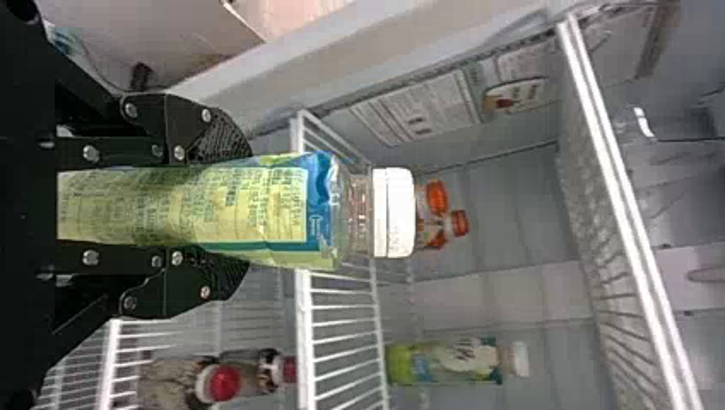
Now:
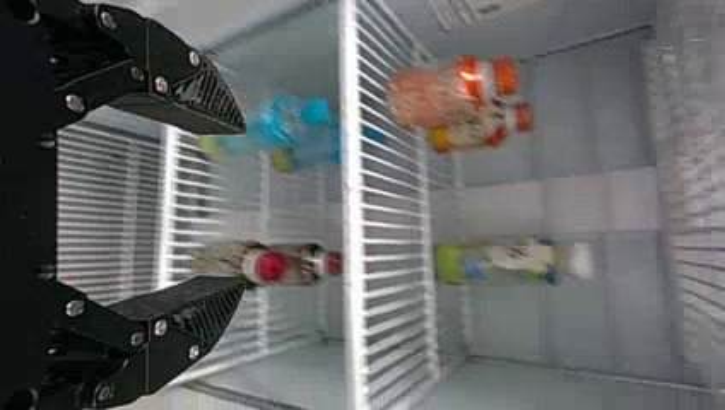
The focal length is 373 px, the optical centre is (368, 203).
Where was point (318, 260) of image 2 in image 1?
[275, 367]
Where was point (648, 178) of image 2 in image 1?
[575, 270]
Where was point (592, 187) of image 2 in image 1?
[528, 279]
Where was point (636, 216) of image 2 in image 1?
[569, 306]
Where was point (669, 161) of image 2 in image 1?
[588, 256]
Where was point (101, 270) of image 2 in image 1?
hidden
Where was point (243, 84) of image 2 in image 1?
hidden
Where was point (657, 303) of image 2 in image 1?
[598, 389]
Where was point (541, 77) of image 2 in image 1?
[475, 180]
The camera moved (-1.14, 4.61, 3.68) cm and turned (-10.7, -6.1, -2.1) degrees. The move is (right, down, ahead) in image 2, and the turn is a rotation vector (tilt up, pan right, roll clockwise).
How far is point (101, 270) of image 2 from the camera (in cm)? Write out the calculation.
Match in image 1: hidden, so can't triangulate
Depth by eye: about 81.7 cm
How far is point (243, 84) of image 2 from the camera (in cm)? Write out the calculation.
Match in image 1: hidden, so can't triangulate
Depth by eye: about 61.6 cm
